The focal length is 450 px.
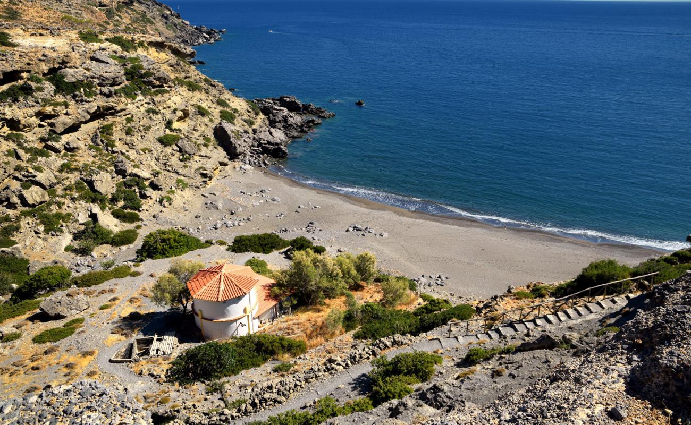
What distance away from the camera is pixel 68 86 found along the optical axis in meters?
46.5

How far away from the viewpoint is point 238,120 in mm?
69625

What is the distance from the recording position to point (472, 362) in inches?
824

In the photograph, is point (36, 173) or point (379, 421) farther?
point (36, 173)

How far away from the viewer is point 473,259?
1709 inches

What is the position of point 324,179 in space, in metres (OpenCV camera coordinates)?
(-2.98, -4.64, 63.19)

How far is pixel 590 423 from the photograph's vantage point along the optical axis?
13.4 m

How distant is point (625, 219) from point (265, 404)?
47.2 metres

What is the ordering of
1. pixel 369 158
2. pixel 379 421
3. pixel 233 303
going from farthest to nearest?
1. pixel 369 158
2. pixel 233 303
3. pixel 379 421

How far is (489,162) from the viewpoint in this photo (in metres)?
65.2

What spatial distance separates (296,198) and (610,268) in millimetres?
35589

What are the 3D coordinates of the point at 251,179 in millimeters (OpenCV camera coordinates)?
(-12456, -4411, 59125)

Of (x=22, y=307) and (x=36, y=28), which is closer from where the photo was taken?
(x=22, y=307)

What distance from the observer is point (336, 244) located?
4425 cm

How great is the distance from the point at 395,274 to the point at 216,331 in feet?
56.5

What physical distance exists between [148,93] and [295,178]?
2154 centimetres

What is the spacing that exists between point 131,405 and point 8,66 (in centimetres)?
3868

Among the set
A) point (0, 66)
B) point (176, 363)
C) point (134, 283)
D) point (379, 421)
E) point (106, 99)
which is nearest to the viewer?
point (379, 421)

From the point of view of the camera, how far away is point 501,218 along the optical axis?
52.8 metres

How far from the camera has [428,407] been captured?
17.1m

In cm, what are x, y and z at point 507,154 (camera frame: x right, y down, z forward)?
(2452, -879, 6725)

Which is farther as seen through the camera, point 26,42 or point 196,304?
point 26,42

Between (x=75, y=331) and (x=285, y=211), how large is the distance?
26.6 meters
